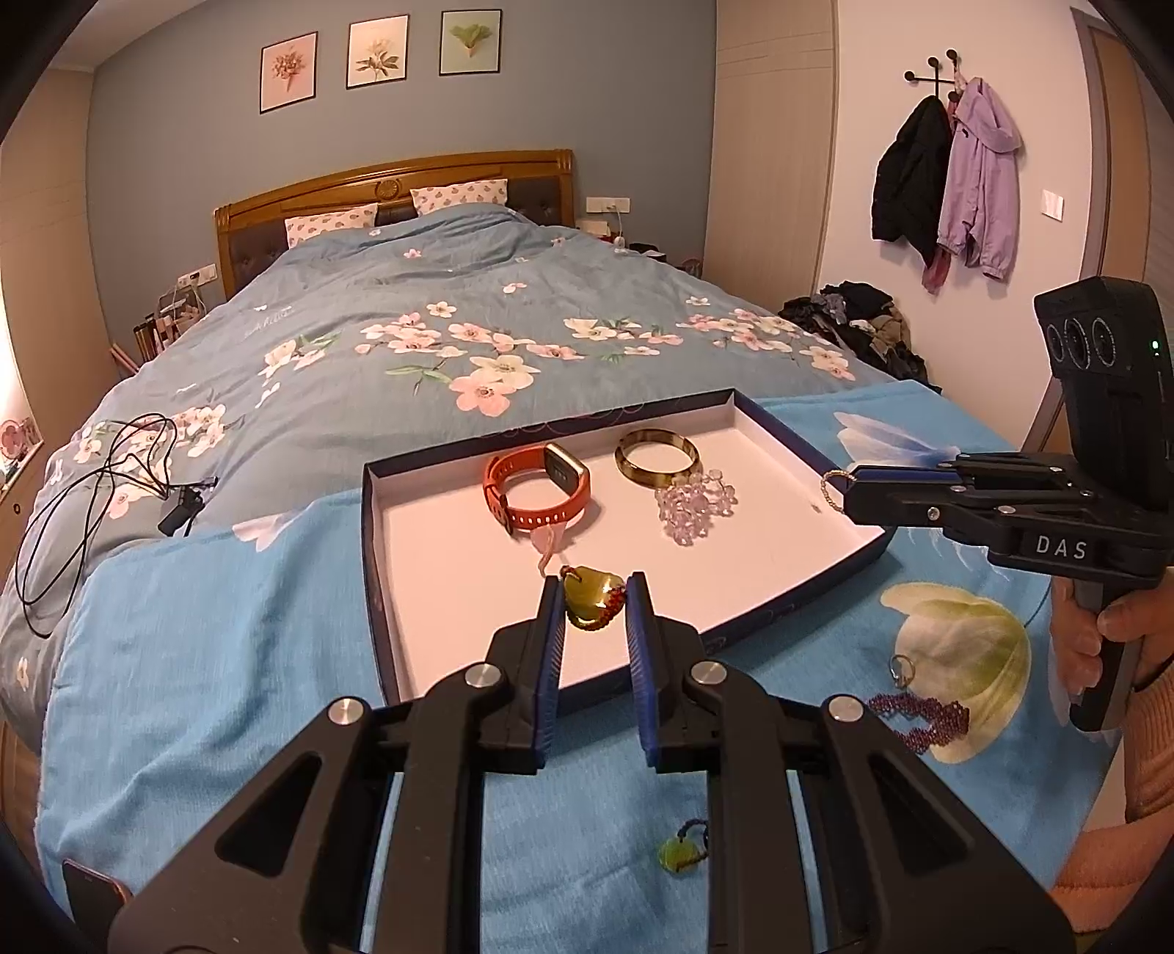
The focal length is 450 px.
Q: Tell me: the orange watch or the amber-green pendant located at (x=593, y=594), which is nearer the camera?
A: The amber-green pendant
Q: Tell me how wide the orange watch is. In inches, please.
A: Roughly 2.6 inches
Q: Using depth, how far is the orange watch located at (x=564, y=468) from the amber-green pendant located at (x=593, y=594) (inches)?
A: Roughly 6.7 inches
